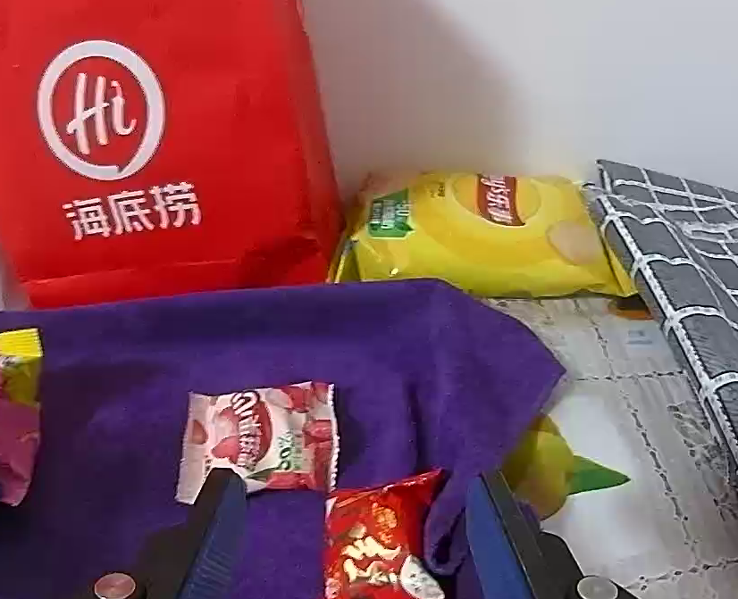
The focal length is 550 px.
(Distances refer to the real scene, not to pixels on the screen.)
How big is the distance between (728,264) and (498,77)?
0.206m

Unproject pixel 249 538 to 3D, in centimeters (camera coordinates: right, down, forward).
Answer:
(-5.0, 10.0, 21.2)

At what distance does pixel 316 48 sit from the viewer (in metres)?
0.354

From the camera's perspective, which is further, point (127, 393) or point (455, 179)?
point (455, 179)

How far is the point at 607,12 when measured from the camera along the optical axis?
32.9cm

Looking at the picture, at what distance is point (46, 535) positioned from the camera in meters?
0.215

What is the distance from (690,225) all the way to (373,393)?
10.14 inches

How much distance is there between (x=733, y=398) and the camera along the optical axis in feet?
0.651

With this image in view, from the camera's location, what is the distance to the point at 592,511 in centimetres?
20.8

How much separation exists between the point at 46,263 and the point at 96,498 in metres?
0.176

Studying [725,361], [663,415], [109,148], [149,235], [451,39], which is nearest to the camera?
[725,361]

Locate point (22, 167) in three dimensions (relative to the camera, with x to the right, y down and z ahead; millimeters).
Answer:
(-212, -86, 286)

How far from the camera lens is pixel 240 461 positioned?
0.754ft

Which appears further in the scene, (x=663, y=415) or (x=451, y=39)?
(x=451, y=39)

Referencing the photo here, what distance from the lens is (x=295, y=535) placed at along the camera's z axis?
0.696 feet

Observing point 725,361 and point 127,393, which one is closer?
point 725,361

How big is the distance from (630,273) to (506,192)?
10.9cm

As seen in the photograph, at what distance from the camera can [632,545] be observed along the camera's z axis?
0.622 ft

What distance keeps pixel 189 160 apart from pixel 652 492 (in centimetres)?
28.3

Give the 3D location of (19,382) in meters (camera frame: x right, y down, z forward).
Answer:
(-0.186, 0.041, 0.248)

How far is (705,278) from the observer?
10.41 inches

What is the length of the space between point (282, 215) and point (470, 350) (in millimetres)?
126

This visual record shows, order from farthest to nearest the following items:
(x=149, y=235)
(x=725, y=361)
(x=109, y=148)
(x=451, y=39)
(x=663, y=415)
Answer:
1. (x=451, y=39)
2. (x=149, y=235)
3. (x=109, y=148)
4. (x=663, y=415)
5. (x=725, y=361)
